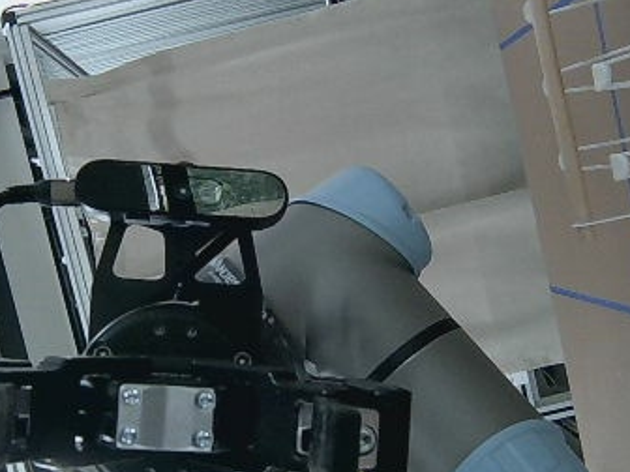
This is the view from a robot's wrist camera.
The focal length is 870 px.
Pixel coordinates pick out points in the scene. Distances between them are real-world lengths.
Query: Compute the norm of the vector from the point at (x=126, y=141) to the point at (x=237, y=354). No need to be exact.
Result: Approximately 1.5 metres
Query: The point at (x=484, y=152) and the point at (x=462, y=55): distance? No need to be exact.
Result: Approximately 0.2 metres
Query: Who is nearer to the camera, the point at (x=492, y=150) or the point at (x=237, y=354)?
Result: The point at (x=237, y=354)
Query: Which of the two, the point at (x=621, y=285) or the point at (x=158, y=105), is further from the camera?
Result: The point at (x=158, y=105)
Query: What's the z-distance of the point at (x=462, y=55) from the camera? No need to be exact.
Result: Approximately 1.8 metres
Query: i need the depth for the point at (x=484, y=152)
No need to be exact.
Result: Approximately 1.8 metres
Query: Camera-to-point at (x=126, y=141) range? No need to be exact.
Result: Approximately 1.8 metres
